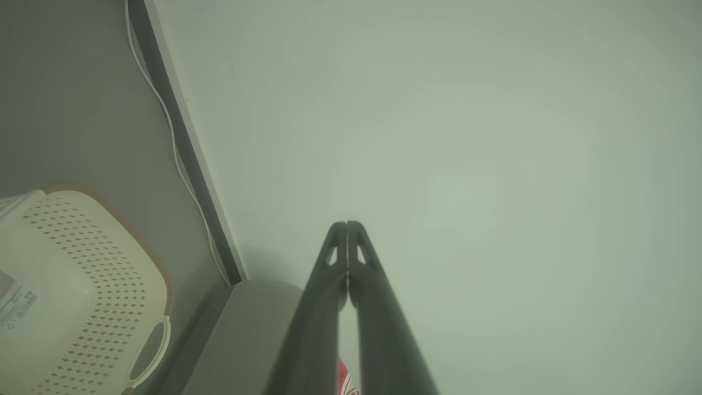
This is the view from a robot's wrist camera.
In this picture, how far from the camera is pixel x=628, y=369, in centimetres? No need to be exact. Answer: 109 centimetres
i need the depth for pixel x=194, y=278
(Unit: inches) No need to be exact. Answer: 31 inches
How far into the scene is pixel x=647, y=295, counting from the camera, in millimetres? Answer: 883 millimetres
